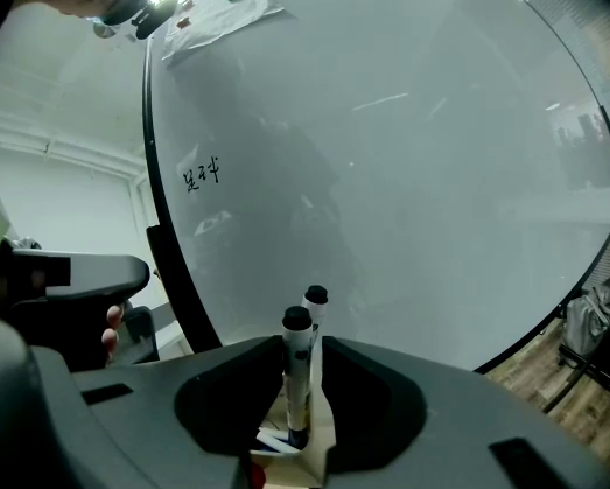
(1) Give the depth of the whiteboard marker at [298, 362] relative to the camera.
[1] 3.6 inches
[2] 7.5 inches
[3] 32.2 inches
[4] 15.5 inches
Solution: 1
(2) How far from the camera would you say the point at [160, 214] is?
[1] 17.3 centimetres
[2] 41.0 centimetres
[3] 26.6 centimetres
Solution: 1
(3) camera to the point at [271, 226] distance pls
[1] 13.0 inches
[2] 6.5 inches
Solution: 2
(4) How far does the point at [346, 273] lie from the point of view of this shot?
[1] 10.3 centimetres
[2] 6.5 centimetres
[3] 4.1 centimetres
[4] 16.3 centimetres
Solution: 4
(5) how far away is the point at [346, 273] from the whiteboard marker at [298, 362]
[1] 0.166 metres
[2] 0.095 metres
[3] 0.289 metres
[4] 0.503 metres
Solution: 2
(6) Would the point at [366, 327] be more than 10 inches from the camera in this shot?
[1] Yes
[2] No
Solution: 2
